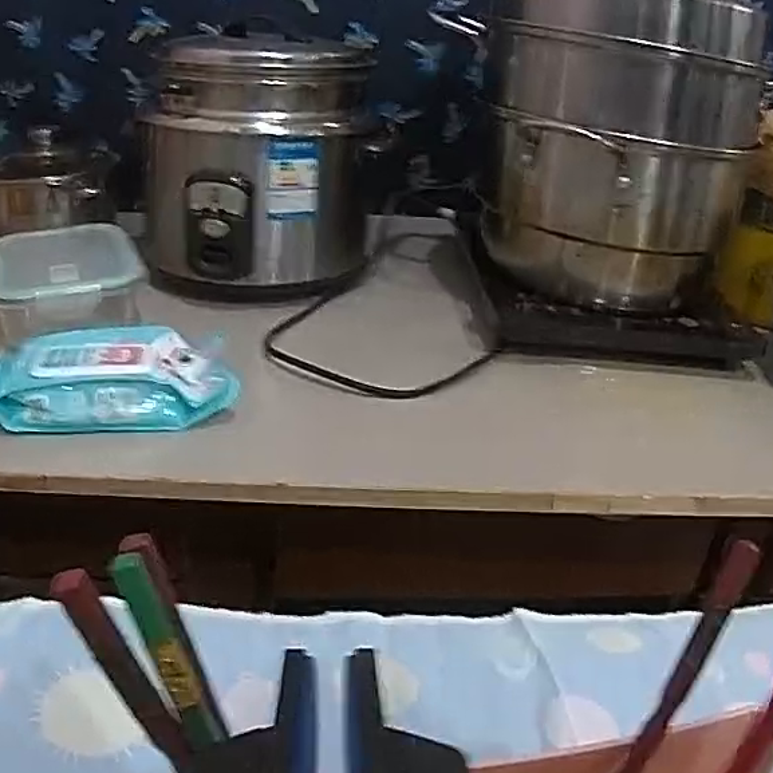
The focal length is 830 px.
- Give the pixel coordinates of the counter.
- (398, 433)
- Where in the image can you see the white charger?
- There isn't a white charger in this view.
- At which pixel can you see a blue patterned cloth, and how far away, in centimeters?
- (10, 741), 37.6cm
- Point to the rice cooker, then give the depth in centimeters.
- (264, 178), 75.0cm
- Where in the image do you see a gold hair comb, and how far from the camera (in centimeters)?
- I don't see any gold hair comb in this image.
